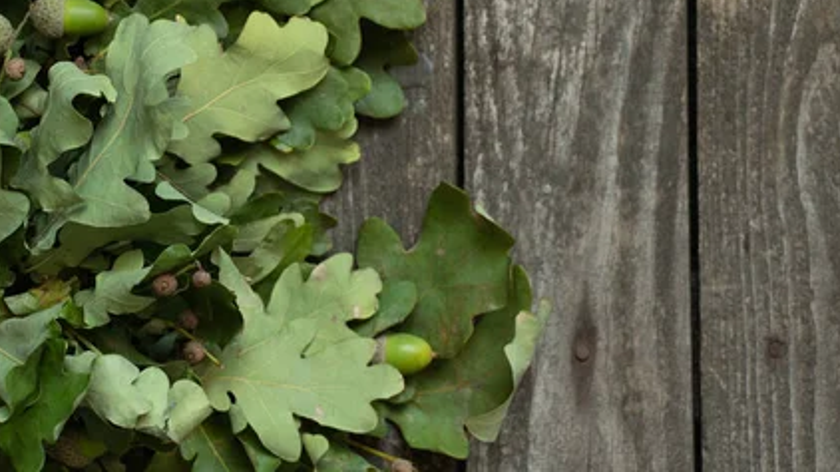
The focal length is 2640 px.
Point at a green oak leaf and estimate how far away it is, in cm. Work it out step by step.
Location: (293, 375)
Edge pixels: (229, 343), (377, 417)
Size in pixels = √((377 − 229)² + (417 − 343)²) = 165 px
Physical size ≈ 6.3 cm
Distance from the camera = focal length × physical size ÷ size in pixels = 2640 × 6.3 ÷ 165 = 100.8 cm
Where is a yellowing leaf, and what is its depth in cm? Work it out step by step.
Location: (247, 82)
Edge pixels: (172, 146), (319, 24)
Size in pixels = √((319 − 172)² + (146 − 24)²) = 191 px
Physical size ≈ 7.4 cm
Distance from the camera = focal length × physical size ÷ size in pixels = 2640 × 7.4 ÷ 191 = 102.3 cm
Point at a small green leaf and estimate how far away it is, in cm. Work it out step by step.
Location: (132, 122)
Edge pixels: (102, 226), (162, 22)
Size in pixels = √((162 − 102)² + (226 − 22)²) = 213 px
Physical size ≈ 7.8 cm
Distance from the camera = focal length × physical size ÷ size in pixels = 2640 × 7.8 ÷ 213 = 96.7 cm
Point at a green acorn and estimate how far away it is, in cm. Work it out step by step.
Location: (68, 16)
Edge pixels: (30, 12), (108, 20)
Size in pixels = √((108 − 30)² + (20 − 12)²) = 78 px
Physical size ≈ 3.0 cm
Distance from the camera = focal length × physical size ÷ size in pixels = 2640 × 3.0 ÷ 78 = 101.5 cm
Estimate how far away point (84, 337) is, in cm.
98.7
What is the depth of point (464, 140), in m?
1.076
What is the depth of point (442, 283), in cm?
105.2
